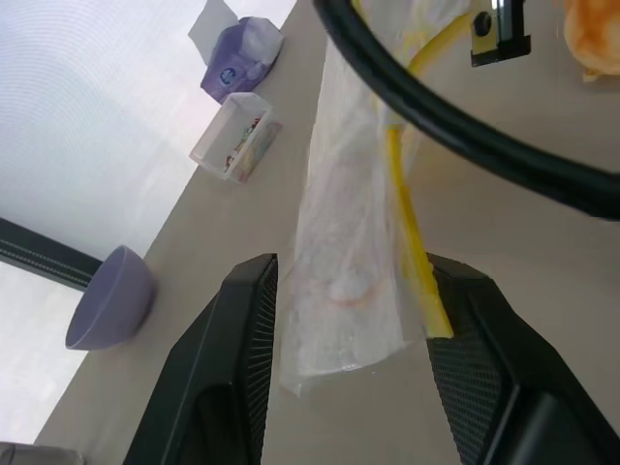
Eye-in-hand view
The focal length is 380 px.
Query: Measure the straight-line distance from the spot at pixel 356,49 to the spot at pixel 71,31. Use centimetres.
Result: Approx. 81.1 cm
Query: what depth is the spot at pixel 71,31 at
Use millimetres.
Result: Approx. 673 mm
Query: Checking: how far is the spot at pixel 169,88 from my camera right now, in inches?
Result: Approx. 30.4 in
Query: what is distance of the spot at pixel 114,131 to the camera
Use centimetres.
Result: Approx. 74.7 cm
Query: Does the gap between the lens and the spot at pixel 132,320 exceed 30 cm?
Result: Yes
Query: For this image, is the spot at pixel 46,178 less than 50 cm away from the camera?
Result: No
